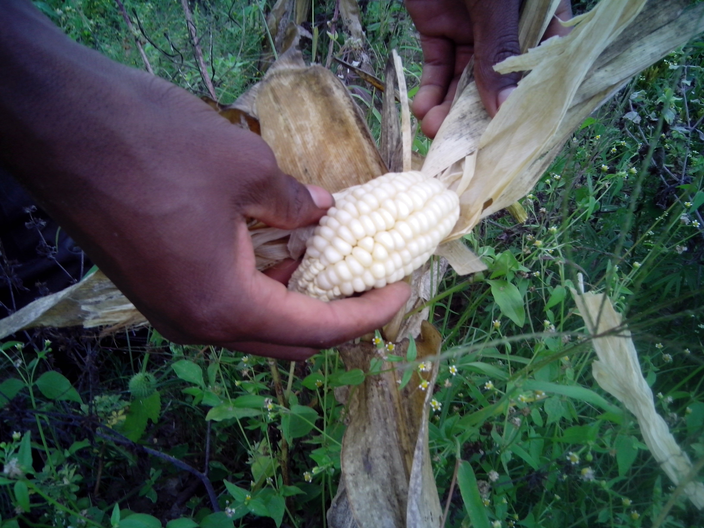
farther from camera (the point at (480, 6) vs the maize cob at (376, 234)): point at (480, 6)
depth of the point at (538, 75) (cm): 27.5
the point at (224, 292) depth from viewpoint (cm): 20.0
the point at (631, 52) camera range (cm): 29.1
est. distance the maize cob at (376, 234) to the point at (224, 292) (cm): 8.3
